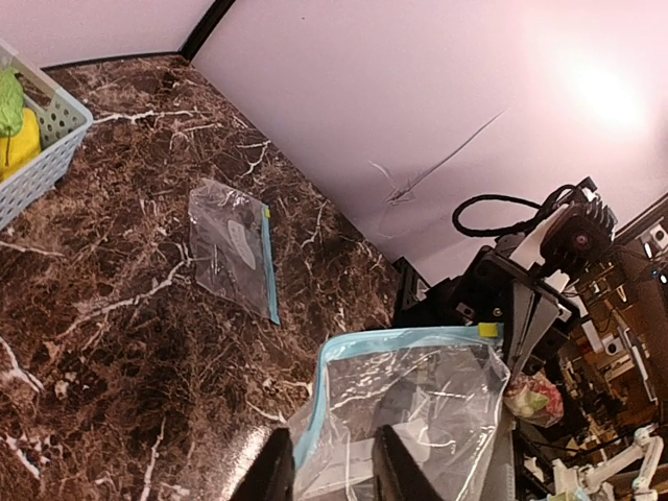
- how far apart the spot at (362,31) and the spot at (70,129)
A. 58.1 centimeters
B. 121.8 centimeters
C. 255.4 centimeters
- A
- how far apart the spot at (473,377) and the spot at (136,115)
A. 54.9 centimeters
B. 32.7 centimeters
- A
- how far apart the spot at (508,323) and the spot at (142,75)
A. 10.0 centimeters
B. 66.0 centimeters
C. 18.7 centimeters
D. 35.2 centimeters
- B
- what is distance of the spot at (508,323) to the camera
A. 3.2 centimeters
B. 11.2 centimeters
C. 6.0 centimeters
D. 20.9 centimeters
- D
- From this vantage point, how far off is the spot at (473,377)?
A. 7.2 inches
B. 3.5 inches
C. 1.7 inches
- A
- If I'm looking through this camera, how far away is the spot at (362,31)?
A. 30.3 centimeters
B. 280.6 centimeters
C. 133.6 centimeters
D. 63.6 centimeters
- D
